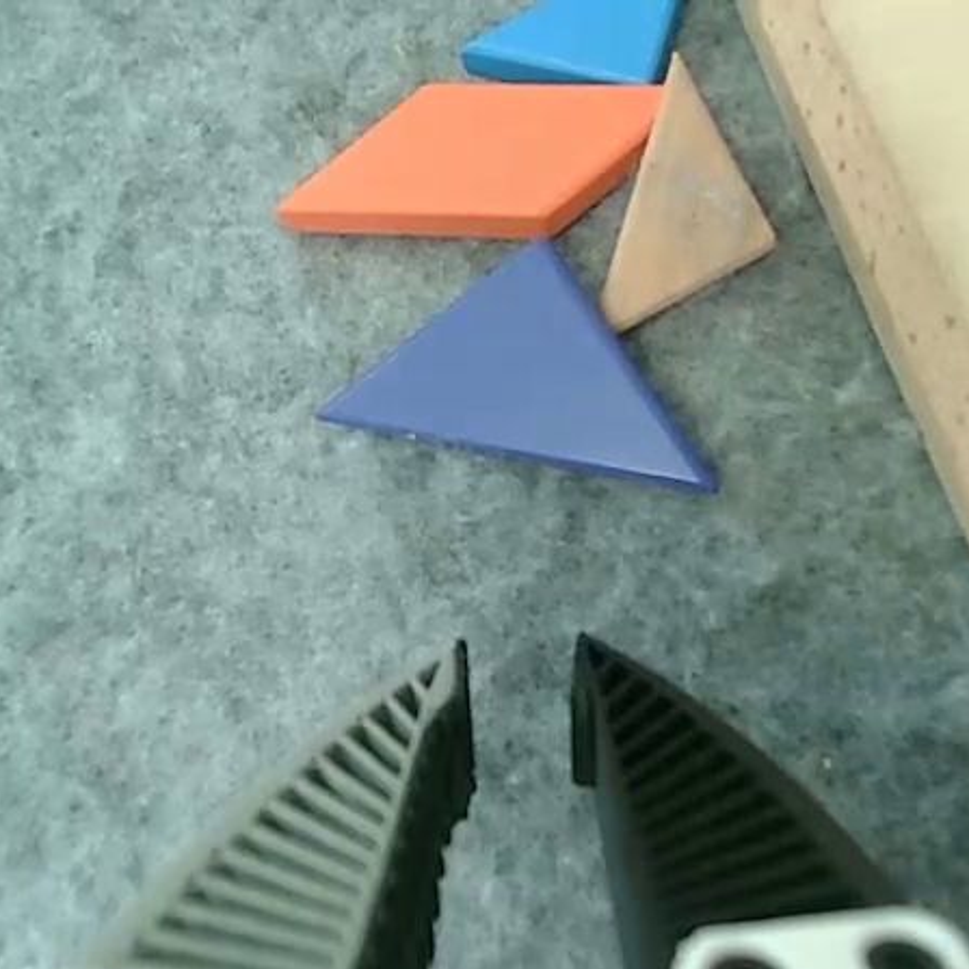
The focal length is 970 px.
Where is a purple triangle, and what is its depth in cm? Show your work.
Position in the image: (518, 379)
Opposite edges: (516, 457), (553, 248)
Apparent span = √((553 - 516)² + (457 - 248)²) = 212 px
Real span ≈ 3.3 cm
Distance from the camera = focal length × real span / apparent span = 970 × 3.3 / 212 = 15.1 cm
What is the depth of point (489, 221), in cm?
16.8
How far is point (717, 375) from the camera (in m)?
0.16
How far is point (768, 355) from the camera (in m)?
0.16
